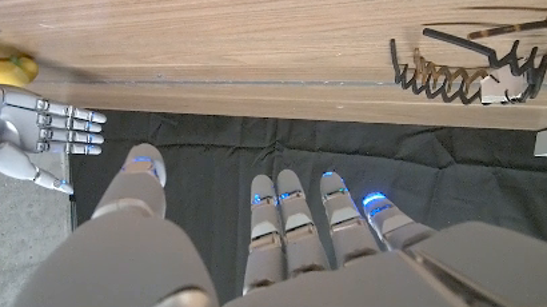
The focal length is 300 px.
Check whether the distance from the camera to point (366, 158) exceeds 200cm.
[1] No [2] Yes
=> [1] No
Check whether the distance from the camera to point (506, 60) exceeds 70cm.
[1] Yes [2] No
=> [2] No
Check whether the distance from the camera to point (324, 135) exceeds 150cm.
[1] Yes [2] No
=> [2] No
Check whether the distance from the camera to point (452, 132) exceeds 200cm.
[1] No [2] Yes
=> [1] No
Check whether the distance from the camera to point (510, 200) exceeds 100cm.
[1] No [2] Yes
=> [1] No
